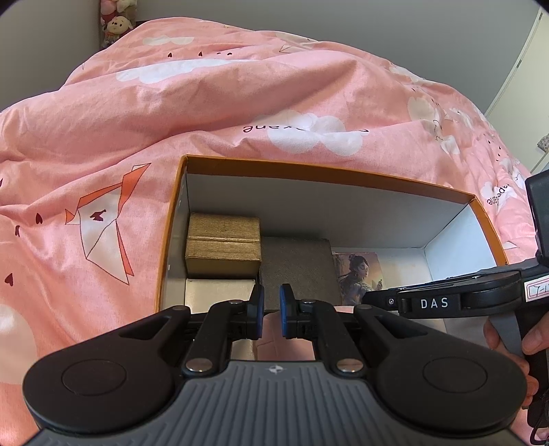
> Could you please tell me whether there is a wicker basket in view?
No, there is no wicker basket in view.
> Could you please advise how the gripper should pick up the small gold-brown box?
Grip opposite sides gently, lift straight up.
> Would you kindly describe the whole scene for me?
An open box with a grey interior holds several smaller items and rests on rumpled pink patterned bedding. A black gripper reaches in from the bottom of the view, and a hand holds a black device on the right. Part of a soft toy can be seen at the top left.
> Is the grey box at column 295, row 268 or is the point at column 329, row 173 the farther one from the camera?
the grey box
